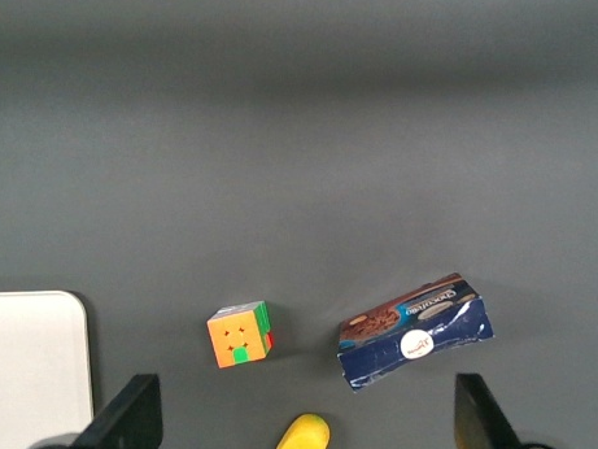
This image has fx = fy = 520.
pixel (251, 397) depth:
65 centimeters
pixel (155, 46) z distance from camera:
62 centimeters
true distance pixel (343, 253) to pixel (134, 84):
32 centimeters
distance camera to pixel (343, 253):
62 centimeters
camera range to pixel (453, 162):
60 centimeters
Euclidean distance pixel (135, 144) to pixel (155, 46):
12 centimeters
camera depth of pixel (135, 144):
63 centimeters
